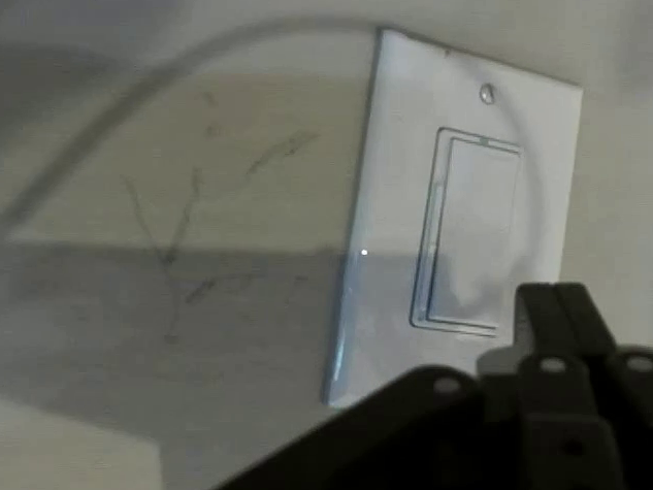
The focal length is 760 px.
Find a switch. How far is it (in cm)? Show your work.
Pixel: (464, 258)
Edge pixels: (458, 331), (479, 137)
Size in pixels = √((479 − 458)² + (331 − 137)²) = 195 px
True size ≈ 6.6 cm
Distance = focal length × true size / size in pixels = 760 × 6.6 / 195 = 25.7 cm
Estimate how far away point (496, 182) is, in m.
0.259
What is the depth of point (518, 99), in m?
0.264
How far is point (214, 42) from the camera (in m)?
0.225
